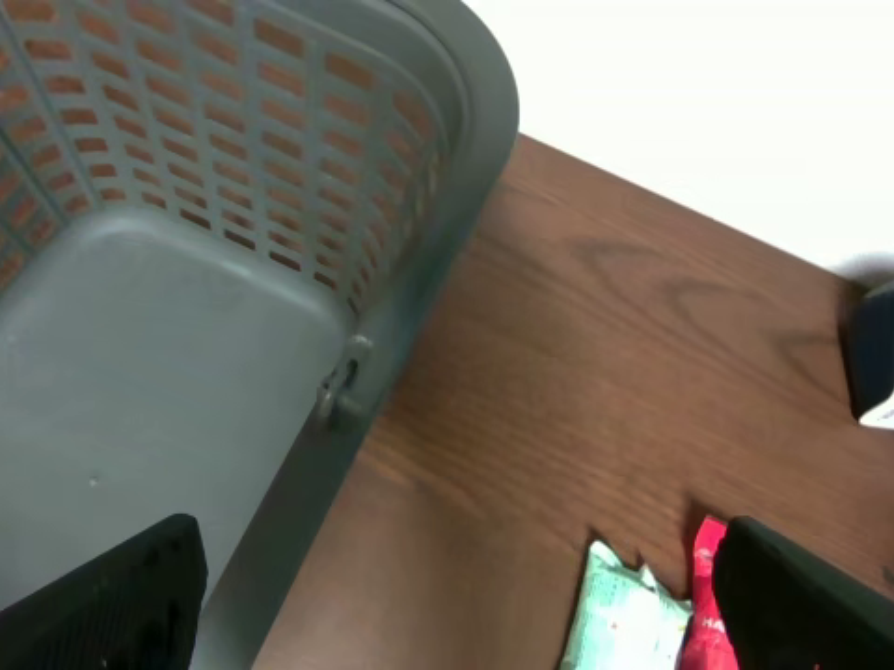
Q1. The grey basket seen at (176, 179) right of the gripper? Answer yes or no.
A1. No

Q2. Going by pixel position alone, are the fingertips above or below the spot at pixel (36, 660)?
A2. Above

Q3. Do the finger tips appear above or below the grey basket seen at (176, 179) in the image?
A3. Below

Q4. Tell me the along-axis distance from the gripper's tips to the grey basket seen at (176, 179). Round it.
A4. 35 cm

